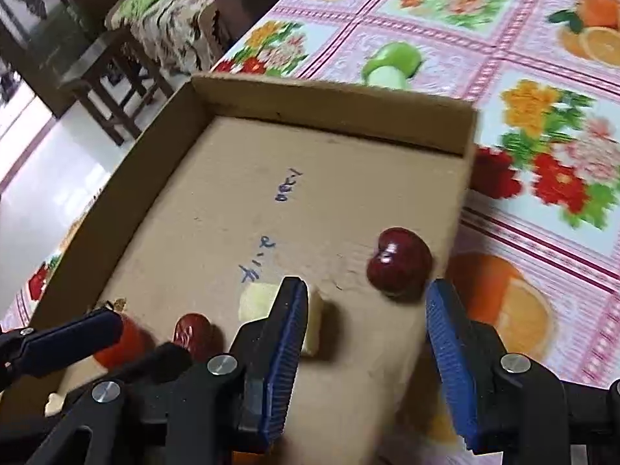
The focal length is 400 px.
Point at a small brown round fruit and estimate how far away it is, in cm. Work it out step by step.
Position in the image: (401, 265)
Edges: (387, 295), (413, 232)
Size in the image = √((413 − 387)² + (295 − 232)²) = 68 px
True size ≈ 2.9 cm
Depth = focal length × true size / size in the image = 400 × 2.9 / 68 = 17.1 cm
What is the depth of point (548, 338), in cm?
14.9
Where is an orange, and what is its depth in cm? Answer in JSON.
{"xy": [610, 48], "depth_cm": 22.6}
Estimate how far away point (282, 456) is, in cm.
14.1
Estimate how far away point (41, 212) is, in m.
1.692
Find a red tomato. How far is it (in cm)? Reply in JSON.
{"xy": [134, 341], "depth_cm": 17.3}
